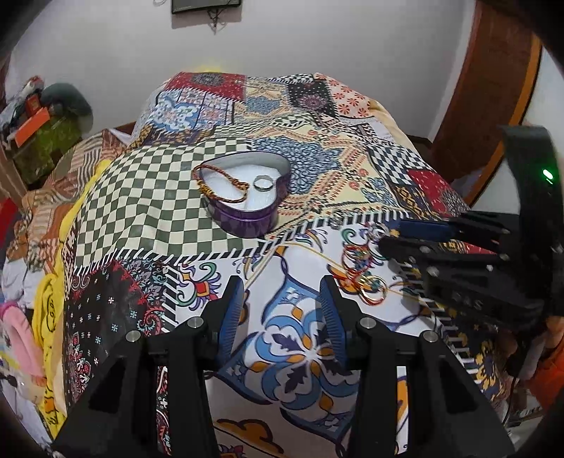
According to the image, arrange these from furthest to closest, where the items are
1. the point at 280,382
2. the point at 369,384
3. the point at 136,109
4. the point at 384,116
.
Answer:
the point at 136,109
the point at 384,116
the point at 280,382
the point at 369,384

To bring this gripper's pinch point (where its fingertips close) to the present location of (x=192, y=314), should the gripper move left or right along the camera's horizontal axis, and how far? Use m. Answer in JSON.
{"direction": "left", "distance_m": 0.069}

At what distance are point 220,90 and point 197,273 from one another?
570 mm

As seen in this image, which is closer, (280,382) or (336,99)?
(280,382)

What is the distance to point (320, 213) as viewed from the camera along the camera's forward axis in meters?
0.195

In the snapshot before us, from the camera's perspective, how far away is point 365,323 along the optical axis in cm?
7.6

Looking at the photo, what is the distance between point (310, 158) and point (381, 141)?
226mm

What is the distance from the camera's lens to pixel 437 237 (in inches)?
6.07

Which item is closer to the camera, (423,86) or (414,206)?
(414,206)

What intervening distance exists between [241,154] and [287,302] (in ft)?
0.567

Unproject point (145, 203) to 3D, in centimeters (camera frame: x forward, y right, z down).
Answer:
(20.2, -15.0, -2.5)

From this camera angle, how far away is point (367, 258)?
0.550 ft

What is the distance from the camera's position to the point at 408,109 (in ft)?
4.871

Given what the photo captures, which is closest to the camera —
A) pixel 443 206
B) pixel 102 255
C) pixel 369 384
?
pixel 369 384

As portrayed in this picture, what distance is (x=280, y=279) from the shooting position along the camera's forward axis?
0.506ft

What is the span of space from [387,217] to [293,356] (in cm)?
15.9

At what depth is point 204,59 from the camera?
0.961 meters

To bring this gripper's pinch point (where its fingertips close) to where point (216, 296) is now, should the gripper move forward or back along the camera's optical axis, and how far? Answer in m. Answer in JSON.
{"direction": "forward", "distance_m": 0.020}

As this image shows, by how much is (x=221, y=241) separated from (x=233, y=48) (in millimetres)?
1340

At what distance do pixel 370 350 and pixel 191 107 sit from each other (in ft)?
1.852

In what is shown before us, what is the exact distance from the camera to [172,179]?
23.5cm

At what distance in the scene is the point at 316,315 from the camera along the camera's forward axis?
0.429 feet

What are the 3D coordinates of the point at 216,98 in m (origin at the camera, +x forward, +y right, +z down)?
(0.493, -0.178, -0.348)

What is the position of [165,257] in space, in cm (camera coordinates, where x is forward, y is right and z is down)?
(17.8, -10.7, 2.8)

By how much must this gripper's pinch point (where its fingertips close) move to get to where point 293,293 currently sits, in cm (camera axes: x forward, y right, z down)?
(1.3, 0.8, 1.1)

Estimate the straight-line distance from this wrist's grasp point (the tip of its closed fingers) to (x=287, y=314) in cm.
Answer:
2.2
